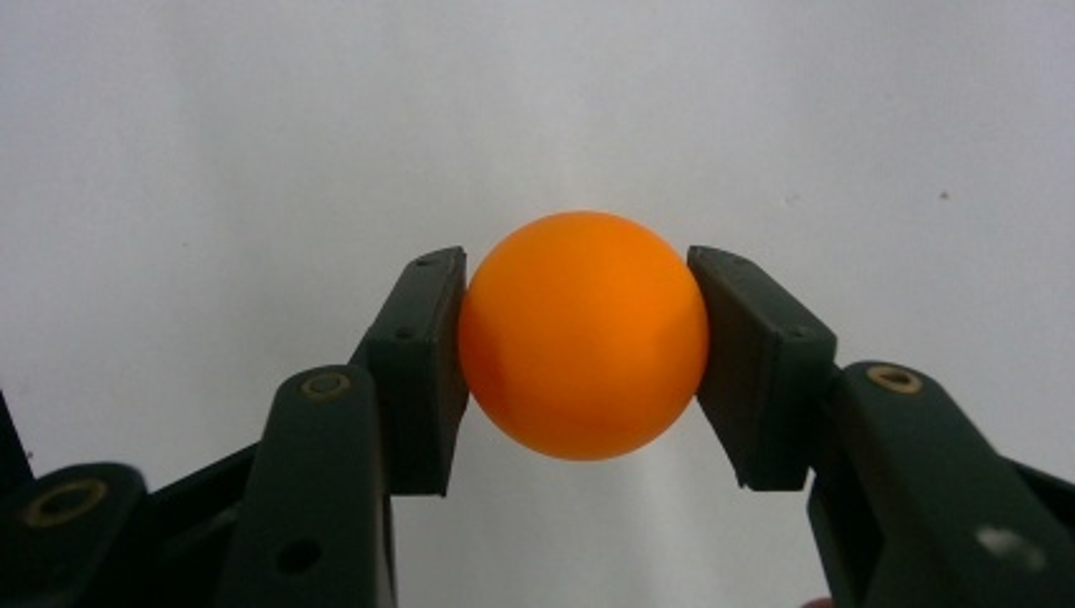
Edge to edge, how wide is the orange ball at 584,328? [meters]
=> 0.042
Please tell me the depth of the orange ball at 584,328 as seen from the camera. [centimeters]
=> 8.6
